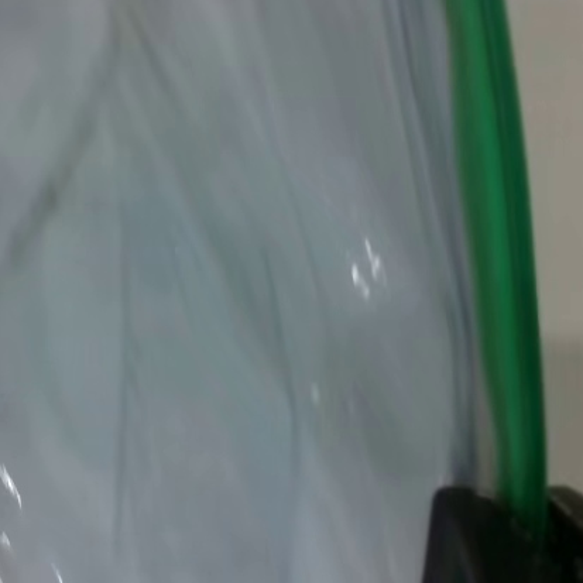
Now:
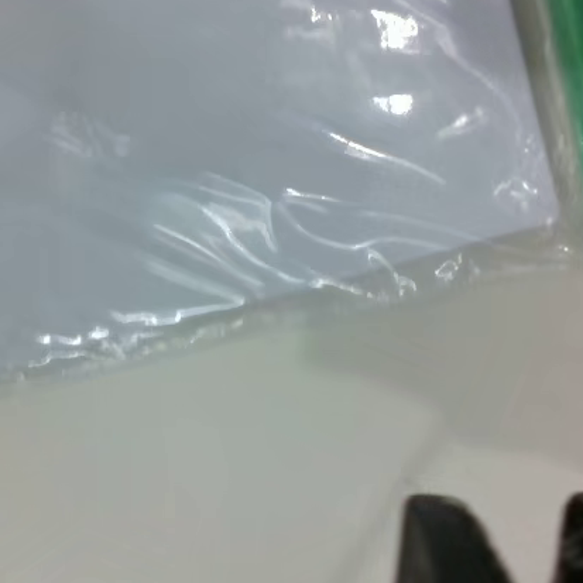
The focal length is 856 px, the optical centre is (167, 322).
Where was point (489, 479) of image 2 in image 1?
out of view
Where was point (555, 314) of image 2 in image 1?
out of view
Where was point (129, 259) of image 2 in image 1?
out of view
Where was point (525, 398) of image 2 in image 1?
out of view
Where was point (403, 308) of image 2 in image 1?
out of view
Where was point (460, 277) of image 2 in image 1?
out of view
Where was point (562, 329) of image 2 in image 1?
out of view
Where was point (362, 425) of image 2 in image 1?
out of view
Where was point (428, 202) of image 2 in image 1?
out of view
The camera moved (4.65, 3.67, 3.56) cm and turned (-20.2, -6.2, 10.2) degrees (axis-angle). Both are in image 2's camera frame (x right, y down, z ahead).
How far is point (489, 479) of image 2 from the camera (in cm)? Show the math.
Same point in image 1: out of view, so can't triangulate
Depth by eye ~ 23.2 cm
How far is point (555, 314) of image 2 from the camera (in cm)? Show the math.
Same point in image 1: out of view, so can't triangulate
Depth by eye ~ 21.4 cm
